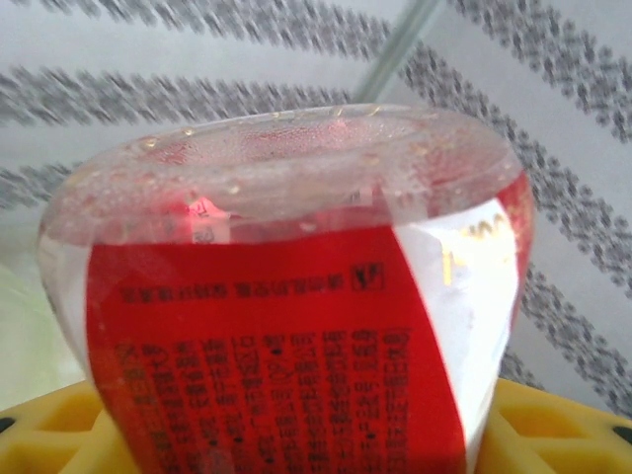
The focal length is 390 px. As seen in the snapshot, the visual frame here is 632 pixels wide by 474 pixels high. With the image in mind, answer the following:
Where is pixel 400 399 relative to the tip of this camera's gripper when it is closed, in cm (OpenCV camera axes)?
(1.2, -1.2, -3.9)

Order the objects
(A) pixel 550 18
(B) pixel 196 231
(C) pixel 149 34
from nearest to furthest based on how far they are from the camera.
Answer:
(B) pixel 196 231, (C) pixel 149 34, (A) pixel 550 18

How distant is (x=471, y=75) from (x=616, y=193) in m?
0.27

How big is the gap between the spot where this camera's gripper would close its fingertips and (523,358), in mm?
691

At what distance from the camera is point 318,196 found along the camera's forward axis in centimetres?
5.1

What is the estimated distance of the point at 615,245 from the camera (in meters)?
0.53

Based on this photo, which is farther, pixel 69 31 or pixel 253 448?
pixel 69 31

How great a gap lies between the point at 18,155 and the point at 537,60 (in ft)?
2.28

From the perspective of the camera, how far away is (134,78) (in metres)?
0.47

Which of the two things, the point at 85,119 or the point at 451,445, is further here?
the point at 85,119

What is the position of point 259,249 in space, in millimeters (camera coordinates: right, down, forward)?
(-6, 1, 47)

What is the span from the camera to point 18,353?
43.7 centimetres

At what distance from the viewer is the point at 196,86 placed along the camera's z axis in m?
0.53

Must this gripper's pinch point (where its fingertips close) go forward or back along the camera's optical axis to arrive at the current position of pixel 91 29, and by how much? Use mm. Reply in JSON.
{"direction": "forward", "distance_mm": 304}

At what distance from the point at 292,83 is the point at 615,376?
664 mm

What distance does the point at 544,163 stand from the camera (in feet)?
1.88

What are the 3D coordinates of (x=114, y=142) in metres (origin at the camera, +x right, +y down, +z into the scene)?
(-0.264, -0.132, 0.521)

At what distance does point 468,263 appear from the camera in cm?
5.0

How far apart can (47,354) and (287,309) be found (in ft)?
1.70

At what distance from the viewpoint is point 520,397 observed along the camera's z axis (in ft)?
0.24

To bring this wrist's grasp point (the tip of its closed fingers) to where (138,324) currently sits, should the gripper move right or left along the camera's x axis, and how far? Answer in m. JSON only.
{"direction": "left", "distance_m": 0.023}

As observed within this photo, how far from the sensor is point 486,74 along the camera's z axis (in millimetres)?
603

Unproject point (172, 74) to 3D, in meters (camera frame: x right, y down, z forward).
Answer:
(-0.175, -0.212, 0.493)

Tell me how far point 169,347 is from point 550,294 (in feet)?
2.25

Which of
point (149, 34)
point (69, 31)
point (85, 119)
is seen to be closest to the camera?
point (69, 31)

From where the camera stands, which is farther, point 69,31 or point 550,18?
point 550,18

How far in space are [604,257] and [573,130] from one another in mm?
184
